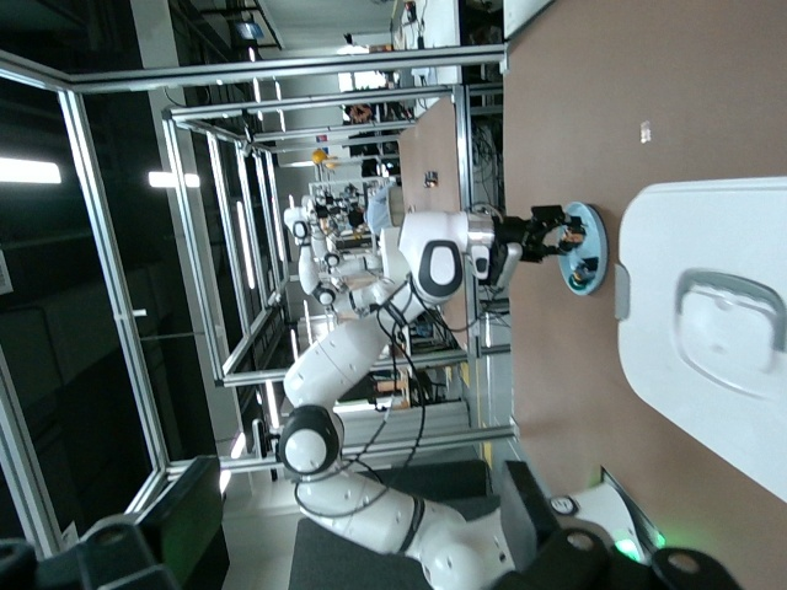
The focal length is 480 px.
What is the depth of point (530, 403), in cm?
144.4
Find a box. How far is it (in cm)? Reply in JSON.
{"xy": [706, 357], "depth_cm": 42.8}
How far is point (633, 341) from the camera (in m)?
0.544
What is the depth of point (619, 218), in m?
0.832
